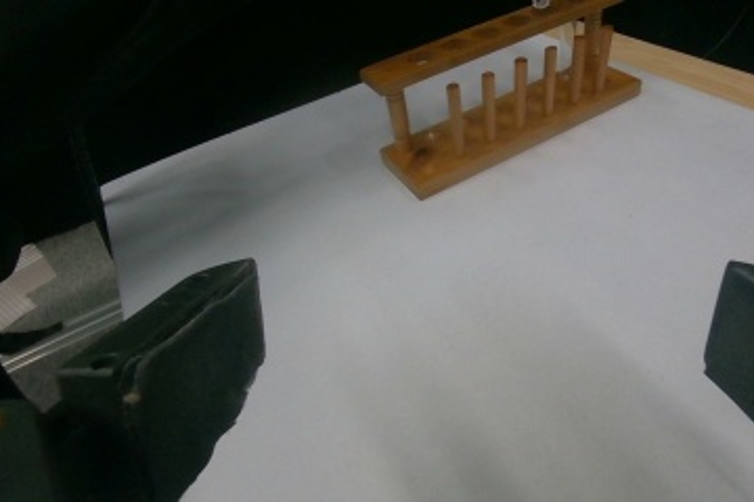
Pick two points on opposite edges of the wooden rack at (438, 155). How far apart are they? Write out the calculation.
Actual span ≈ 19.7 cm
Edge pixels: (395, 132), (608, 52)
Apparent span = √((608 − 395)² + (132 − 52)²) = 228 px
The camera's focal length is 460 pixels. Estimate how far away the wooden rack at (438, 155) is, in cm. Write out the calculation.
Depth = focal length × actual span / apparent span = 460 × 19.7 / 228 = 39.7 cm
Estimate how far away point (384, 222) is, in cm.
34.2
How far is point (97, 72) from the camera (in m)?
0.277
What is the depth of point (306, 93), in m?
0.563
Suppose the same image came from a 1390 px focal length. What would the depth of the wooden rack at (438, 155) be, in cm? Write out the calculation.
Depth = focal length × actual span / apparent span = 1390 × 19.7 / 228 = 120.1 cm
